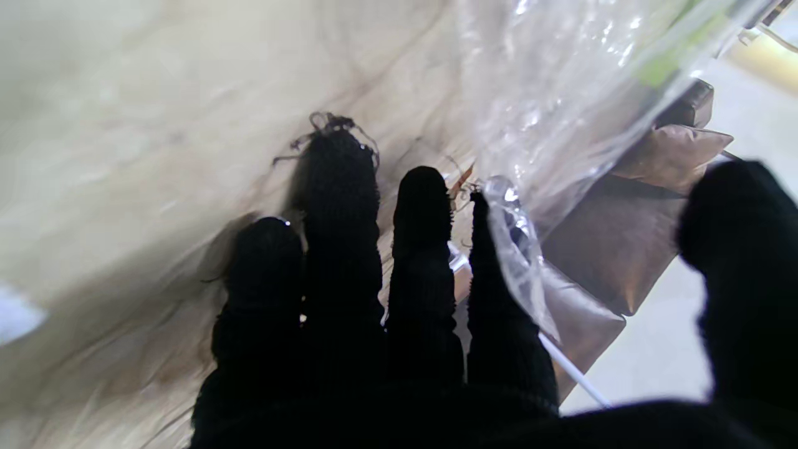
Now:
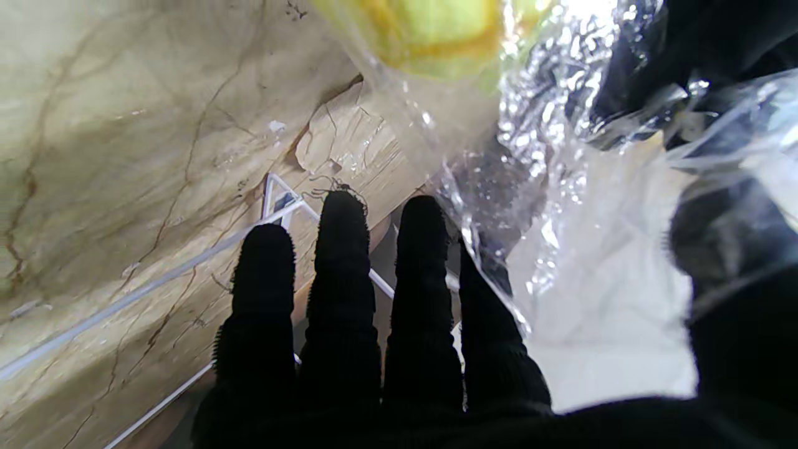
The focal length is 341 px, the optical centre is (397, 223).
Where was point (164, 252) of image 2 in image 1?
hidden
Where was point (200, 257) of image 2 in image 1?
hidden
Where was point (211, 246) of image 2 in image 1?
hidden
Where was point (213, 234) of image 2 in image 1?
hidden
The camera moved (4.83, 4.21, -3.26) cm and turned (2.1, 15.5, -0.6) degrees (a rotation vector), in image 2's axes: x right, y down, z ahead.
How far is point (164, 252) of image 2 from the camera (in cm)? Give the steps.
In image 1: hidden, so can't triangulate
Estimated depth ≈ 20.5 cm
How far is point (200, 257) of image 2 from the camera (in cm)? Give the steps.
In image 1: hidden, so can't triangulate
Estimated depth ≈ 24.1 cm
